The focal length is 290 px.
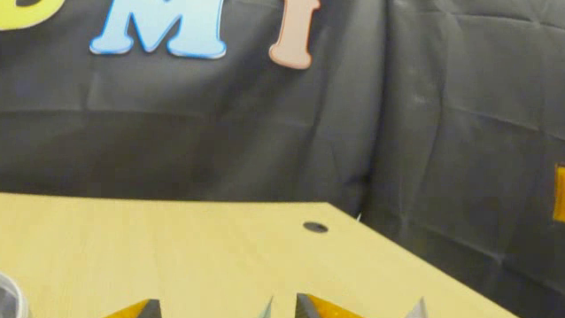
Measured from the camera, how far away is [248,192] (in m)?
0.937

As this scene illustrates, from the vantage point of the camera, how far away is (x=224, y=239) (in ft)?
1.563

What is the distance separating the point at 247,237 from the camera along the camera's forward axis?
19.79 inches

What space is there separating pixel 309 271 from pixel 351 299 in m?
0.091

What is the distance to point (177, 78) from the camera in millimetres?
780

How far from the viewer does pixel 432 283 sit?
1.385 ft

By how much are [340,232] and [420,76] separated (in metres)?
0.715

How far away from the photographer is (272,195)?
3.210ft

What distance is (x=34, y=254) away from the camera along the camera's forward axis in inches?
10.60

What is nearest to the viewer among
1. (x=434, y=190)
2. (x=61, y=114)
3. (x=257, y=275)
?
(x=257, y=275)

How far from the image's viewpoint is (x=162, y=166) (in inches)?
31.25

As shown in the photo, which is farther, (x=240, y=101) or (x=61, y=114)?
(x=240, y=101)

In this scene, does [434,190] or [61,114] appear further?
[434,190]

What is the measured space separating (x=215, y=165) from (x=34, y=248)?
62.2 centimetres

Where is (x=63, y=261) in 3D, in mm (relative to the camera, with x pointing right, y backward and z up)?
(-302, -283, -161)

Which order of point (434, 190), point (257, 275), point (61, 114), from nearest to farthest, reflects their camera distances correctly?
1. point (257, 275)
2. point (61, 114)
3. point (434, 190)

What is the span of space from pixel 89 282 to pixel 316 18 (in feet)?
3.614

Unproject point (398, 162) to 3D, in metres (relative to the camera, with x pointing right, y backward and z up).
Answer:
(0.432, -0.987, -0.007)

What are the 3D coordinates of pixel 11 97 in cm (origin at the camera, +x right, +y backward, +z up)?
(-77.0, -52.9, 23.9)

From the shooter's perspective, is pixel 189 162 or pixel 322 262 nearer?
pixel 322 262

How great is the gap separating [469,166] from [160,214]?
889 millimetres

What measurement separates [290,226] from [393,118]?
683 mm

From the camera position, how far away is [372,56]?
3.403 feet
